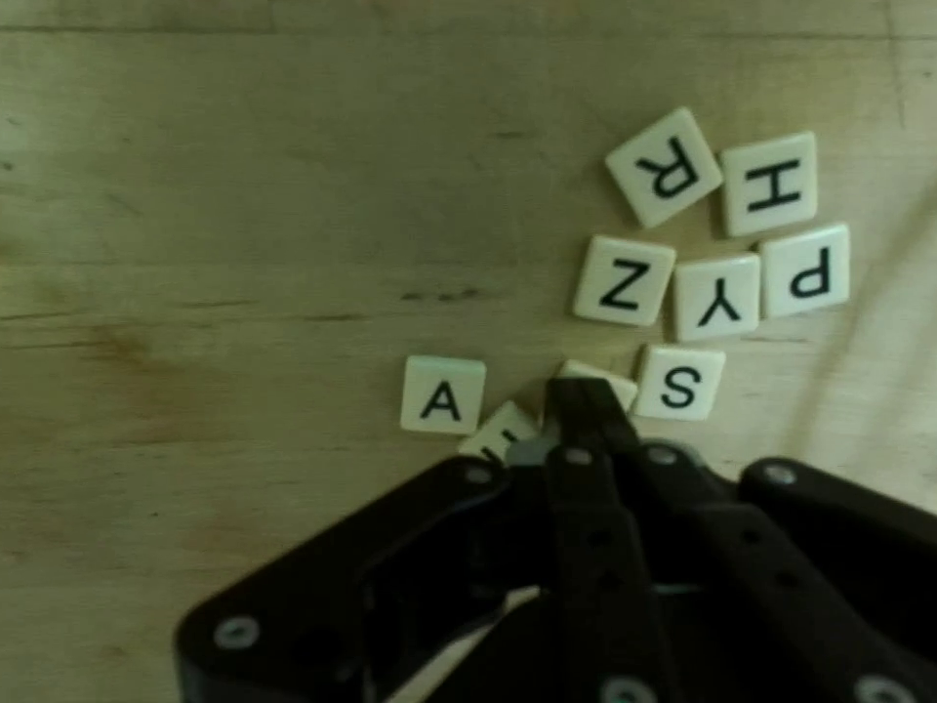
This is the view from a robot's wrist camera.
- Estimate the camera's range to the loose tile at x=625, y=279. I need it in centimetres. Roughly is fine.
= 16
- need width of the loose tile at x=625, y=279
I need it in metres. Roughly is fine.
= 0.02
